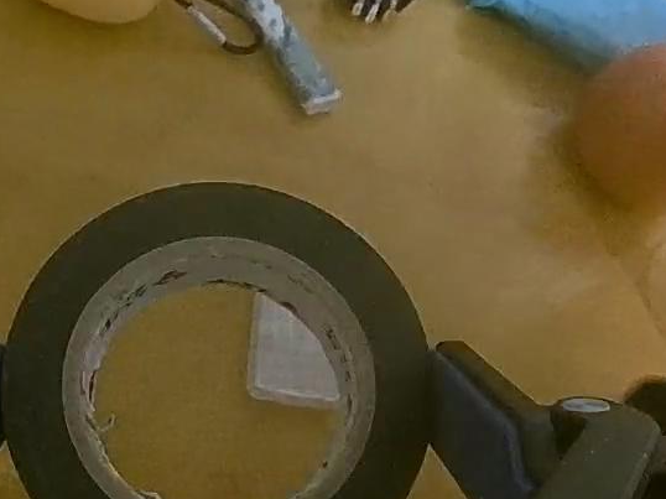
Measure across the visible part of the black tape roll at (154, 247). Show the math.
True size ≈ 6.6 cm
Edges: (1, 393), (427, 393)
Size in the image = 427 - 1 = 426 px
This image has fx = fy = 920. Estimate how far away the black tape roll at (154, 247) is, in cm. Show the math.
Depth = focal length × true size / size in the image = 920 × 6.6 / 426 = 14.3 cm
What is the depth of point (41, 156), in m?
0.34
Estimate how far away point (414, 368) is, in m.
0.14
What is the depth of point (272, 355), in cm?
31.5
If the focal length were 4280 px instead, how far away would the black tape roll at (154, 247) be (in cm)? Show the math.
Depth = focal length × true size / size in the image = 4280 × 6.6 / 426 = 66.3 cm
